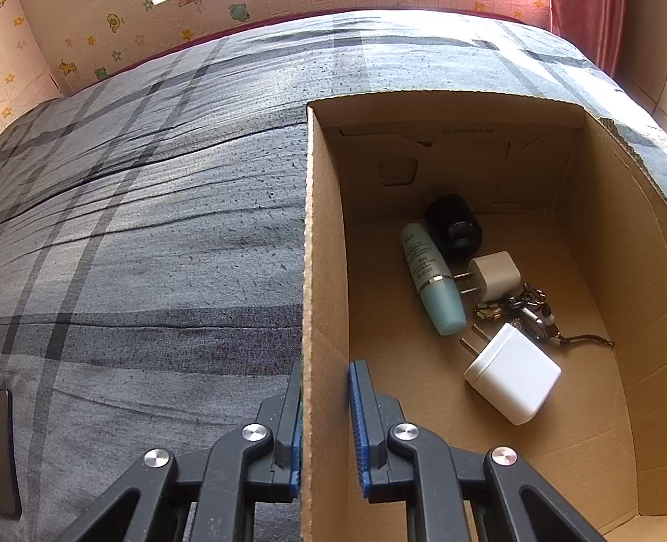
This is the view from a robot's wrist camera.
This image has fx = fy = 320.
What distance separates the surface at (223,422) from the camera in cm? Roughly is fine. Say it as you would aloud. Answer: Nineteen centimetres
How much distance separates the camera from the surface at (141,112) in cm? Roughly is fine. Say it as you would aloud. Answer: Forty-nine centimetres
I'm trying to tell which is farther from the camera, the surface at (187,340) or the surface at (475,374). Answer: The surface at (187,340)
Say the depth of the surface at (207,369). Give it in cm. Roughly is fine. Say it as you would aloud. Answer: Twenty-one centimetres
What's the distance from my viewpoint to the surface at (367,137) in cm? Roughly is fine. Say it as you would aloud. Answer: Twenty centimetres
What is the depth value of the surface at (169,89) in cm? Roughly is fine. Say it as you would aloud. Answer: Fifty-two centimetres
Could you tell me how far apart the surface at (207,369) and the surface at (141,112) really are in cm? Roughly is fine. Say it as you would aloud. Answer: Fifty-five centimetres
